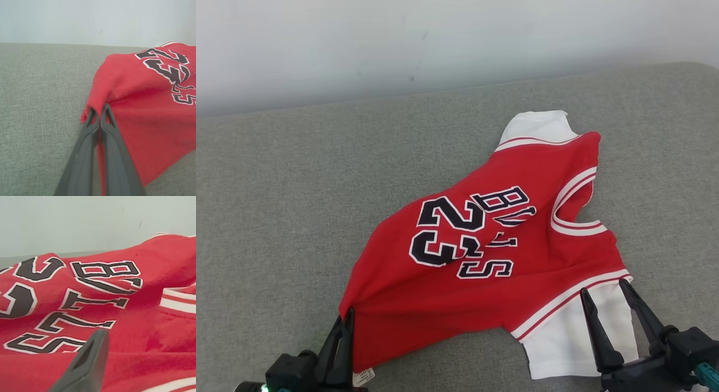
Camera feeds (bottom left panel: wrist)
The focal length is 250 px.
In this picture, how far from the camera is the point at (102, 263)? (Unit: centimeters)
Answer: 26.5 centimeters
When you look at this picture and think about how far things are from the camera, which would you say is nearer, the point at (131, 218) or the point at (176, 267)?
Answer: the point at (176, 267)
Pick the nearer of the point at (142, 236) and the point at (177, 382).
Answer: the point at (177, 382)
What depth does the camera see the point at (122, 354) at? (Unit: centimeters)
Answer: 17.5 centimeters
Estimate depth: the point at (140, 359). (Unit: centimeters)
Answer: 16.9 centimeters
